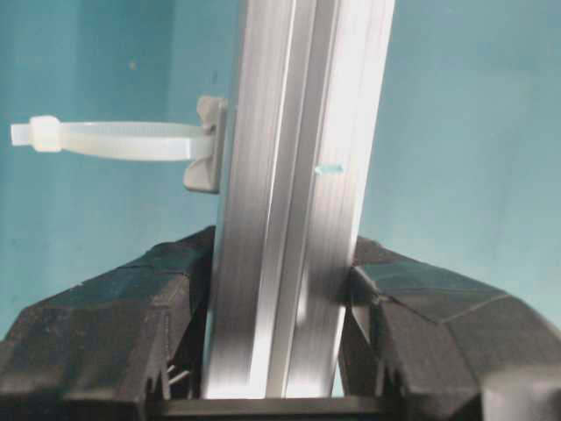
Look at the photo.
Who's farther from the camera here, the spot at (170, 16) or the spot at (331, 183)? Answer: the spot at (170, 16)
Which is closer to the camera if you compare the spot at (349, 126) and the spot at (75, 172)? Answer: the spot at (349, 126)
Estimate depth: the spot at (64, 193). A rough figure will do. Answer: 358 millimeters
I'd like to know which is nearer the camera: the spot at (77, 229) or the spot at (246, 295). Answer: the spot at (246, 295)
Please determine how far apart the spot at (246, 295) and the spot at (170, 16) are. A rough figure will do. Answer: 266 millimeters
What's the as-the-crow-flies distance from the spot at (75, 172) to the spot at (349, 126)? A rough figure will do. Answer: 282 millimeters
